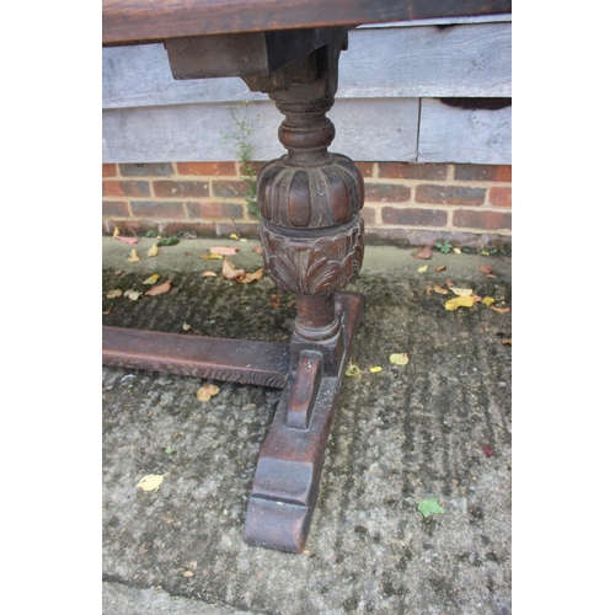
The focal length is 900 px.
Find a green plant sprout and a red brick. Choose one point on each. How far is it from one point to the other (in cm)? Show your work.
Green plant sprout: pixel (245, 156), depth ≈ 270.1 cm
Red brick: pixel (415, 217), depth ≈ 275.1 cm
Offset across the image ≈ 54.5 cm
Depth offset = 275.1 - 270.1 = 5.0 cm
Distance = √(offset across the image² + depth offset²) = √(54.5² + 5.0²) = 54.7 cm
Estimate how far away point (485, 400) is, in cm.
219.3
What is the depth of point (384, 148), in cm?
262.4
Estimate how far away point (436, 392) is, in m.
2.222
